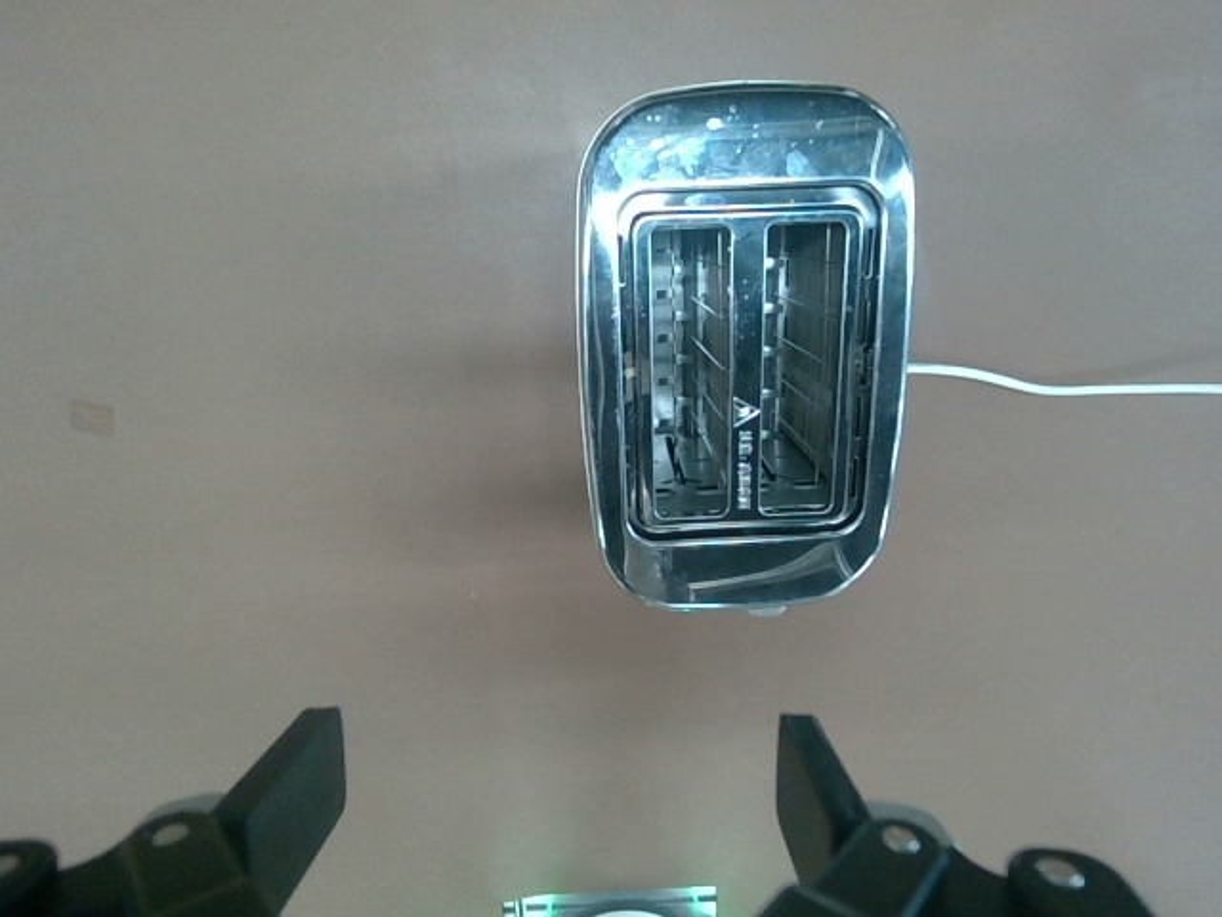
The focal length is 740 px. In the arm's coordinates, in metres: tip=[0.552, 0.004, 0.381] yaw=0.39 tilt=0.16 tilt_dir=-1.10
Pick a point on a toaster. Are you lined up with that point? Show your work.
Toaster: pixel (749, 344)
Going straight down, the gripper lands at: (584, 468)
Error right in the picture ≈ 0.078 m
Error up in the picture ≈ 0.060 m
Picture right, in the arm's axes = (cos(yaw), sin(yaw)) = (cos(0.39), sin(0.39)) = (0.925, 0.380)
Picture up, in the arm's axes = (-sin(yaw), cos(yaw)) = (-0.380, 0.925)
Move = error right · picture right + error up · picture up = 0.078 · (0.925, 0.380) + 0.060 · (-0.380, 0.925) = (0.049, 0.085) m
Goal = tip + move = (0.552, 0.004) + (0.049, 0.085) = (0.601, 0.089) m
Length of the move = √(0.049² + 0.085²) = 0.098 m
Lined up (within 0.02 m)? 0.098 ≥ 0.02, so no
